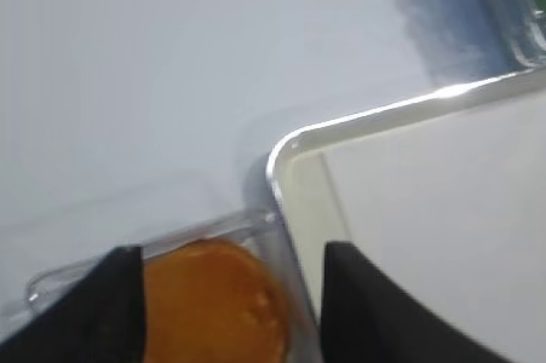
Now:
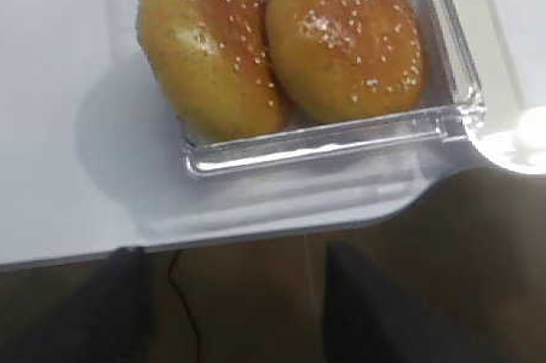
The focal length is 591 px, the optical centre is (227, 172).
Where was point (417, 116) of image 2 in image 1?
out of view
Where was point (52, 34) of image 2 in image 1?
out of view
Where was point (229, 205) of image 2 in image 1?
out of view
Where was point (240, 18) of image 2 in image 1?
out of view
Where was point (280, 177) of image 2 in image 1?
out of view
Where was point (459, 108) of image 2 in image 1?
out of view
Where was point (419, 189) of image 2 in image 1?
out of view
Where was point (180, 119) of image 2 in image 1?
out of view
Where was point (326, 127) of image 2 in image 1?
out of view
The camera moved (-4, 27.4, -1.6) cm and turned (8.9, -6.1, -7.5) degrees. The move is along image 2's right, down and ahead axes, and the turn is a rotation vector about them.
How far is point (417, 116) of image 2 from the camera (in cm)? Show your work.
Same point in image 1: out of view, so can't triangulate
Estimated depth ≈ 26.2 cm
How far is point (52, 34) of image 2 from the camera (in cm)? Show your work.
Same point in image 1: out of view, so can't triangulate
Estimated depth ≈ 34.1 cm
